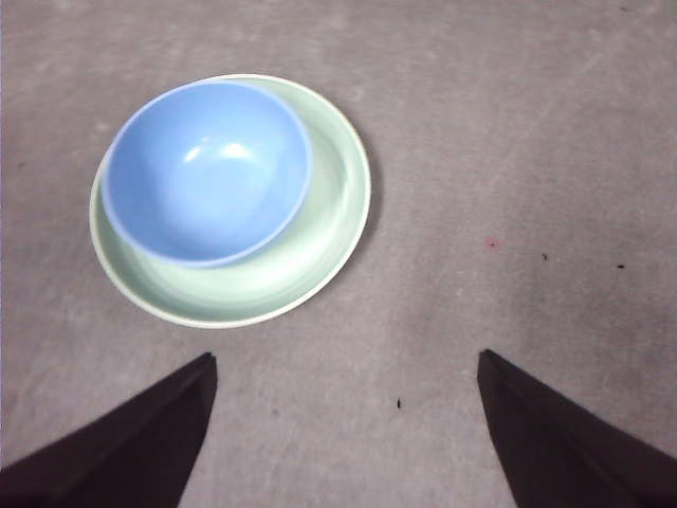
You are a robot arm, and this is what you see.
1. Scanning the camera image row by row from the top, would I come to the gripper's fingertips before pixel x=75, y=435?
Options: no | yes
yes
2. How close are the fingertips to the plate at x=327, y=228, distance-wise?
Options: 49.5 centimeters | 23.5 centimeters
23.5 centimeters
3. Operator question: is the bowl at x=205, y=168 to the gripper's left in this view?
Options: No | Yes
Yes
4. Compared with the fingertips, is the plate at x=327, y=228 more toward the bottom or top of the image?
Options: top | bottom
top
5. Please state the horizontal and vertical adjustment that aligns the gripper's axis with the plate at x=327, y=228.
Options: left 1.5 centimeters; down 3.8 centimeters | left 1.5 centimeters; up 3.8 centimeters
left 1.5 centimeters; down 3.8 centimeters
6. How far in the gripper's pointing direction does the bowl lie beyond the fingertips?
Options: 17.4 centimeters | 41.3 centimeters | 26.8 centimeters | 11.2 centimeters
26.8 centimeters
